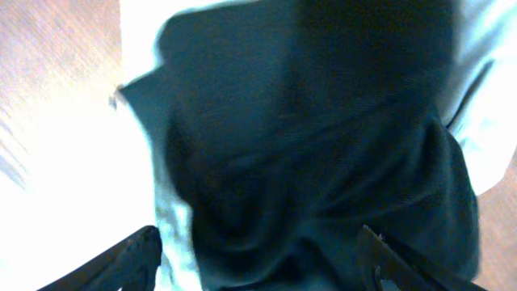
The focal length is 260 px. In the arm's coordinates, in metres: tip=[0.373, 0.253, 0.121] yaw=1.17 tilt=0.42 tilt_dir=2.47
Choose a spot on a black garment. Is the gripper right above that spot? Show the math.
Black garment: at (284, 106)
Going straight down, the gripper lands at: (244, 188)
Gap right in the picture ≈ 0.025 m
Gap up in the picture ≈ 0.056 m
Picture right, in the arm's axes = (cos(yaw), sin(yaw)) = (cos(1.17), sin(1.17)) = (0.390, 0.921)
Picture up, in the arm's axes = (-sin(yaw), cos(yaw)) = (-0.921, 0.390)
Move = gap right · picture right + gap up · picture up = 0.025 · (0.390, 0.921) + 0.056 · (-0.921, 0.390) = (-0.042, 0.045) m
New position = tip + move = (0.373, 0.253) + (-0.042, 0.045) = (0.331, 0.298) m
Length of the move = √((-0.042)² + 0.045²) = 0.062 m
Lined up (within 0.02 m)? 0.062 ≥ 0.02, so no
